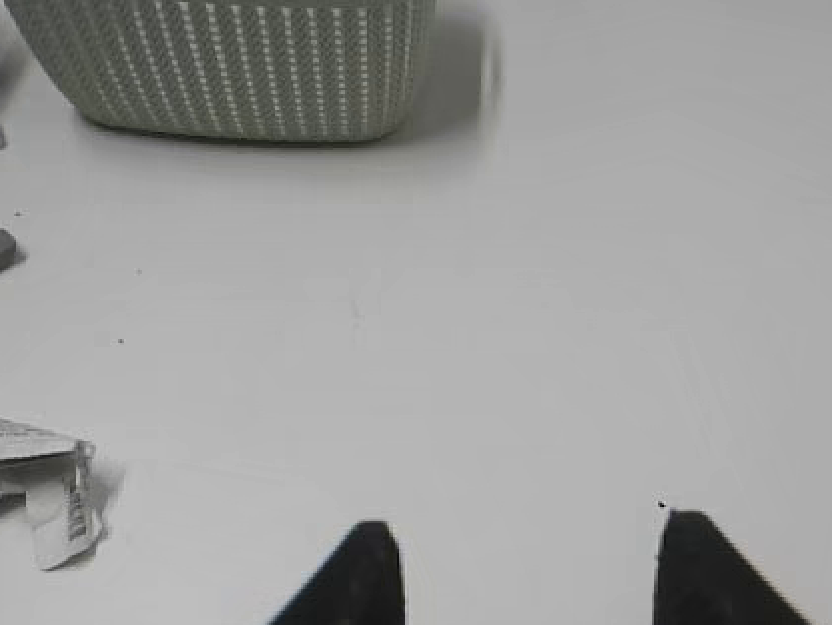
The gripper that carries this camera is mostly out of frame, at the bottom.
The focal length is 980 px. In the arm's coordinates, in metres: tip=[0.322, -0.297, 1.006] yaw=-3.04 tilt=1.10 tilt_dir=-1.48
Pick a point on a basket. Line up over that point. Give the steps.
Basket: at (220, 38)
Going straight down, the gripper lands: below the image
Offset right in the image ≈ -0.134 m
Offset up in the image ≈ 0.351 m
Image right, in the arm's axes = (cos(yaw), sin(yaw)) = (cos(-3.04), sin(-3.04)) = (-0.995, -0.101)
Image up, in the arm's axes = (-sin(yaw), cos(yaw)) = (0.101, -0.995)
Move = offset right * image right + offset up * image up = -0.134 * (-0.995, -0.101) + 0.351 * (0.101, -0.995) = (0.169, -0.336) m
Target = tip + move = (0.322, -0.297) + (0.169, -0.336) = (0.491, -0.633) m
Length of the move = sqrt(0.169^2 + (-0.336)^2) = 0.376 m
Already lined up (within 0.02 m)? 0.376 >= 0.02, so no
